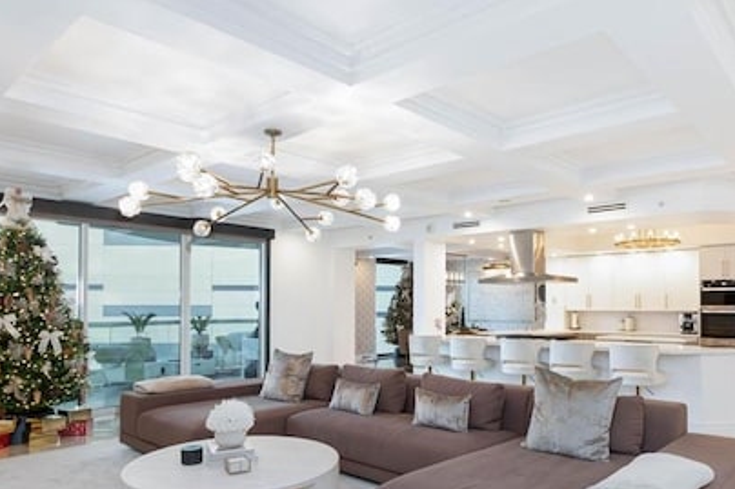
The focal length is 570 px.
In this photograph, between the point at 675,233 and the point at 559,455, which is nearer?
the point at 559,455

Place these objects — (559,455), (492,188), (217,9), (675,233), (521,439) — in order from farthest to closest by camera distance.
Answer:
1. (675,233)
2. (492,188)
3. (521,439)
4. (559,455)
5. (217,9)

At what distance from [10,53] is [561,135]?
3418mm

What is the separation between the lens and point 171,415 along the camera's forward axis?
4.93 m

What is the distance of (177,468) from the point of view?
347 cm

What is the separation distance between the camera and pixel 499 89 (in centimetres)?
382

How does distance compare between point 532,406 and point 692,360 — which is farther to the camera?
point 692,360

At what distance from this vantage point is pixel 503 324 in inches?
469

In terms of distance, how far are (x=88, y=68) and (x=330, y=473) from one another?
2876 millimetres

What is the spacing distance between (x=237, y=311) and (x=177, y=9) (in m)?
6.72

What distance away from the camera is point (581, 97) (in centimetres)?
389

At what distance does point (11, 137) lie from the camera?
17.6 ft

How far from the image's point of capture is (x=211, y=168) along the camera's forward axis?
5859mm

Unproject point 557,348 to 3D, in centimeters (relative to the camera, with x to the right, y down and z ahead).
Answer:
(200, 109, 577)

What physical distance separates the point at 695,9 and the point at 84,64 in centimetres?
337

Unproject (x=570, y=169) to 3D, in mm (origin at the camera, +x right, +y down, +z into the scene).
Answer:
(2009, -726, 5563)

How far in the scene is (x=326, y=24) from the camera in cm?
307

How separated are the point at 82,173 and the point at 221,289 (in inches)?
128

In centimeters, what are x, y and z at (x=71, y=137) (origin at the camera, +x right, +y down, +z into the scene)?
(-249, -89, 523)

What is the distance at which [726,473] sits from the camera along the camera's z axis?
2.62 metres

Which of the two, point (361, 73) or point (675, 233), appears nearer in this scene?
point (361, 73)

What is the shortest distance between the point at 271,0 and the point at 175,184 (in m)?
3.96

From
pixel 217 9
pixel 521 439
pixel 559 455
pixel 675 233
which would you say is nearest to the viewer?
pixel 217 9
